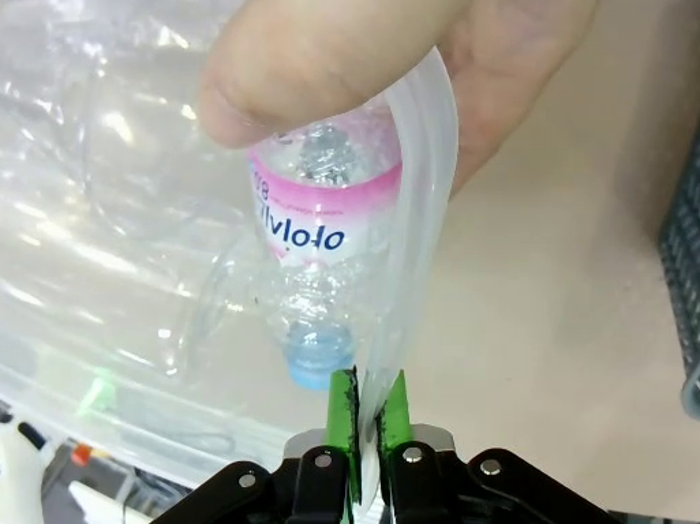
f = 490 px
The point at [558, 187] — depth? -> 28.1 cm
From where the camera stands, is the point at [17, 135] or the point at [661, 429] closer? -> The point at [17, 135]
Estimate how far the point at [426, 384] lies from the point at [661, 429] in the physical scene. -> 22.2 cm
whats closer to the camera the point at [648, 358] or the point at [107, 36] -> The point at [107, 36]
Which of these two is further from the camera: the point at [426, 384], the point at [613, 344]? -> The point at [426, 384]
